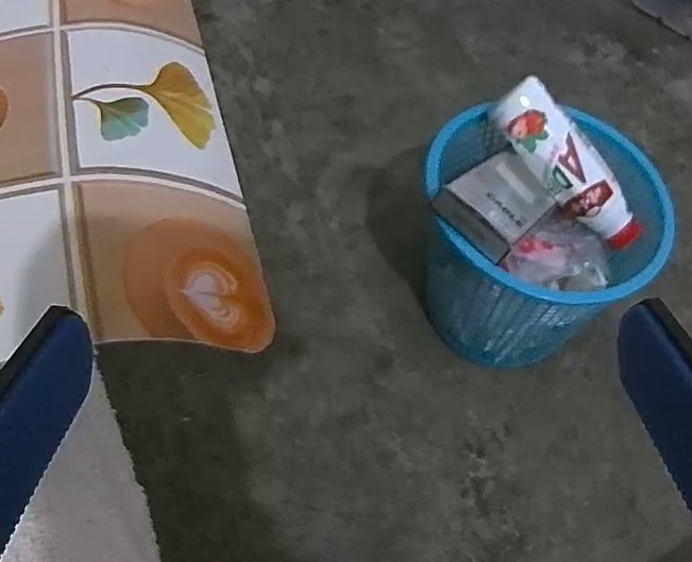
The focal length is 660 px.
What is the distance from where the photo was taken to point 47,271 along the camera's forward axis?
200mm

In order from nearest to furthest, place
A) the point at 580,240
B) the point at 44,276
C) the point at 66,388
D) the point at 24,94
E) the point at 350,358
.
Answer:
the point at 66,388
the point at 44,276
the point at 24,94
the point at 580,240
the point at 350,358

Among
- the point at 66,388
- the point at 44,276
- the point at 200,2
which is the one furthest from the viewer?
the point at 200,2

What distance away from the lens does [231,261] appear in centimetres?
23.6

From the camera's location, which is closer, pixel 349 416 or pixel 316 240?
pixel 349 416

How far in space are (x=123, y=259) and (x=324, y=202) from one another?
63.9cm

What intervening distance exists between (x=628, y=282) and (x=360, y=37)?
68.5cm

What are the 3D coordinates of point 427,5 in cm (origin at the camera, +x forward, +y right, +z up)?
(111.6, 15.2, 50.1)

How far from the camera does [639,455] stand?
0.68m

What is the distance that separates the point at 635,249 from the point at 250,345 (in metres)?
0.50

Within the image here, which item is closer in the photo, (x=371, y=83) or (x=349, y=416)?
(x=349, y=416)

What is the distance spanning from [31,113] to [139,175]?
5.7 cm

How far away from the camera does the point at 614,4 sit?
1196 mm

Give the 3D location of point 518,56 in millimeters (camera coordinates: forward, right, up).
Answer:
(1057, 302, 381)

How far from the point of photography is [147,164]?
0.24 m

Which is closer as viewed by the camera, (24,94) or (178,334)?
(178,334)

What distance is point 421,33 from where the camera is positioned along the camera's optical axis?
1.07m

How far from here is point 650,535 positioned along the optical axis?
0.62 m

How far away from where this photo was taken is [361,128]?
3.020 feet

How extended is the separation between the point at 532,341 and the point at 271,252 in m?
0.33

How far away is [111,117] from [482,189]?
0.39 m

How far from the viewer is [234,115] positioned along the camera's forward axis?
2.990 ft

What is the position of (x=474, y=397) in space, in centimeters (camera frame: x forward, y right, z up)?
(70.8, 14.0, -13.3)
